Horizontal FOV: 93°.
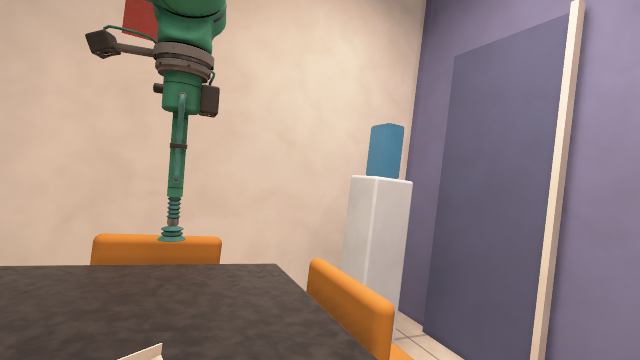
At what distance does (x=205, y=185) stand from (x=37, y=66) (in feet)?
3.813

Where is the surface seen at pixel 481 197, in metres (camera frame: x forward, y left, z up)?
(2.191, -1.155, -0.125)

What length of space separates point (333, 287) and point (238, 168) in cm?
158.6

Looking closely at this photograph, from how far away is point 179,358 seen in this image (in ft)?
1.902

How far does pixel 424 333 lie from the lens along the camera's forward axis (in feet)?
8.215

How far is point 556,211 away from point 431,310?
1216mm

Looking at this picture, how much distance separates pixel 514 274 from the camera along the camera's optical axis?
6.332ft

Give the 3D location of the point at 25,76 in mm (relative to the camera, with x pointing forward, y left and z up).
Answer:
(1768, 1698, 597)

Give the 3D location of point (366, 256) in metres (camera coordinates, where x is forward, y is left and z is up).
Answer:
(1.840, -0.279, -0.459)

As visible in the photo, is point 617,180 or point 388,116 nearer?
point 617,180

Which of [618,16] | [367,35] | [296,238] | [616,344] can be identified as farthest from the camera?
[367,35]

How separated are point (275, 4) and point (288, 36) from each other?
24.8cm

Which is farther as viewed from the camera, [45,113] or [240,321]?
[45,113]

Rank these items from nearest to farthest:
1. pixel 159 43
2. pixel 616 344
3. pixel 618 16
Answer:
1. pixel 159 43
2. pixel 616 344
3. pixel 618 16

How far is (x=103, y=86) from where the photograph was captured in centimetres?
193.1

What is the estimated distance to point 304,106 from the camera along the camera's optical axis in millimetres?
2532

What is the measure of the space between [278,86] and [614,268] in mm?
2353

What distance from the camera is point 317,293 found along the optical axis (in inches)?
40.43

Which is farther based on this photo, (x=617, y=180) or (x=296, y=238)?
(x=296, y=238)

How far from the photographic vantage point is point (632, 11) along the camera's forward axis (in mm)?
1621

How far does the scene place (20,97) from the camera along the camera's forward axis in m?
1.762

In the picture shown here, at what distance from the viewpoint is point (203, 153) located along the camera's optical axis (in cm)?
220.7

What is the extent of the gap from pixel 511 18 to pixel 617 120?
1.062m
